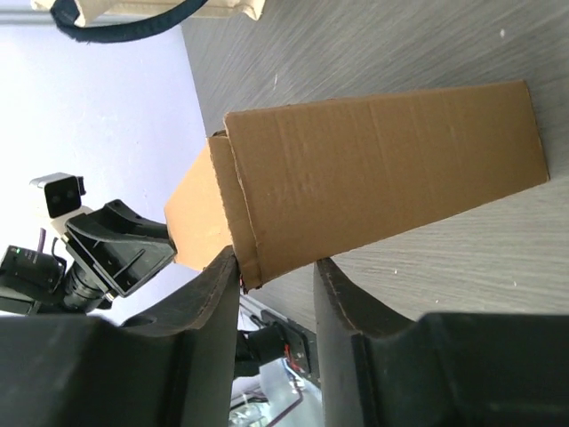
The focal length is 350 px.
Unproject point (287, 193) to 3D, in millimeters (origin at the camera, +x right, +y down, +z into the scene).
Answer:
(1, -7, 125)

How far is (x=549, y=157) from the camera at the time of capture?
0.617ft

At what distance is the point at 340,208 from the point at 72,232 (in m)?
0.32

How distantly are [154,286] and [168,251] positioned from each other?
1.916 ft

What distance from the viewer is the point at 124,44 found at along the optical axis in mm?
835

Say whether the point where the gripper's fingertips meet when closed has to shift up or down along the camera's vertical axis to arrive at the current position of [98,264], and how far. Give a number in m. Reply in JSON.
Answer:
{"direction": "down", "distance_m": 0.034}

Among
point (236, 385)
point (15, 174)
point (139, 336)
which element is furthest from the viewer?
point (15, 174)

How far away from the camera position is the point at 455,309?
275 millimetres

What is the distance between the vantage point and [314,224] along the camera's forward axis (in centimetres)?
12.8

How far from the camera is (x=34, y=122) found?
75.7cm

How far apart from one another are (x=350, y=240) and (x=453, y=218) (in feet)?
0.51

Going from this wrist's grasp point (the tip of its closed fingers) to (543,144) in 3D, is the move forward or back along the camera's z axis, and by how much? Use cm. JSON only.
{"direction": "forward", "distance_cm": 4.0}

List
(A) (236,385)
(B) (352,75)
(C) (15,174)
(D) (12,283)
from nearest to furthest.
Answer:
(A) (236,385)
(B) (352,75)
(D) (12,283)
(C) (15,174)

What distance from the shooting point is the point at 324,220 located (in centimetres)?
12.9

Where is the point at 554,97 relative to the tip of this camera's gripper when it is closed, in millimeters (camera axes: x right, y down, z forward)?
(142, -78, 30)

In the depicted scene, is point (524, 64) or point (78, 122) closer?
point (524, 64)

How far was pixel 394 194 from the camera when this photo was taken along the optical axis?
0.465 ft

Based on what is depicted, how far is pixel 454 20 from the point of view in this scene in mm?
216

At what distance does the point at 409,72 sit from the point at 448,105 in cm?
11.5

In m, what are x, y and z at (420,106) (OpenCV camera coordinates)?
(0.058, -0.046, 0.149)

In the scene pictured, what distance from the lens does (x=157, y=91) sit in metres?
0.86

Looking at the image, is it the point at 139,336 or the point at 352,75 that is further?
the point at 352,75

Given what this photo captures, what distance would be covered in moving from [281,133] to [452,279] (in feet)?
0.69

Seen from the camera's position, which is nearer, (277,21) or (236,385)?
(236,385)

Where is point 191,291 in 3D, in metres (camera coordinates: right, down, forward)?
(-0.026, 0.021, 0.095)

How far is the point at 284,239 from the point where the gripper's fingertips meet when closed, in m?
0.03

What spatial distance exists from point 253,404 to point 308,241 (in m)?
0.93
